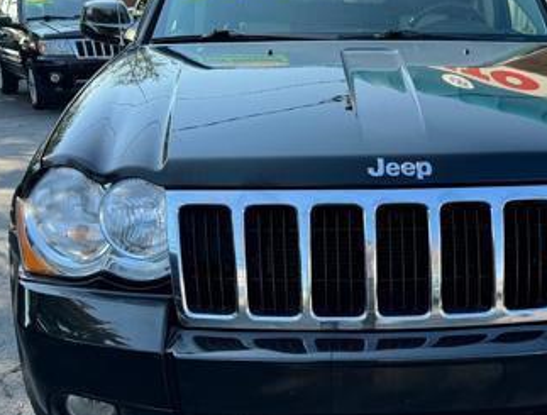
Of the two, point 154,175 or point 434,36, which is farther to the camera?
point 434,36

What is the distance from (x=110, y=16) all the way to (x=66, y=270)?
102 inches

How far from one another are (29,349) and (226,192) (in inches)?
26.2

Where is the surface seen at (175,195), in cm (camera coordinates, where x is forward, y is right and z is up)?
(189, -24, 3)

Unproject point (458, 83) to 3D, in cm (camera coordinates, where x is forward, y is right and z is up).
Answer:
(225, 56, 37)

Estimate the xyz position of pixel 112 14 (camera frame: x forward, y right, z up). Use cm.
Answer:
(429, -86, 104)

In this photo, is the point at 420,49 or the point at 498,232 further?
the point at 420,49

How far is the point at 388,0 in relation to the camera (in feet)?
10.5

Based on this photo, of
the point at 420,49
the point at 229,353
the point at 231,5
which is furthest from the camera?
the point at 231,5

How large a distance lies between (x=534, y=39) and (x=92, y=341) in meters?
2.14

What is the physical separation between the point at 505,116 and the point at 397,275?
0.56 m

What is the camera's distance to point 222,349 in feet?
5.91

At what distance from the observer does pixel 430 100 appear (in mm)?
2098

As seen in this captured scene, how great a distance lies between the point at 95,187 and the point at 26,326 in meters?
0.40

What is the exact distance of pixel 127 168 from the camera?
1972 mm

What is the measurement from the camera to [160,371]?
5.98 ft

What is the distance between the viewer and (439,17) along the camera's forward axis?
10.4 ft

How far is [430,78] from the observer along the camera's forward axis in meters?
2.29

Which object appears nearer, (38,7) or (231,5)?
(231,5)

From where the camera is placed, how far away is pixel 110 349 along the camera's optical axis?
1.87m

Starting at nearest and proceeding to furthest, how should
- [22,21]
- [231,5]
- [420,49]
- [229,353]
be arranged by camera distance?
1. [229,353]
2. [420,49]
3. [231,5]
4. [22,21]

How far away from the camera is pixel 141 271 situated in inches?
76.3

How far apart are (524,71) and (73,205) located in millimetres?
1460
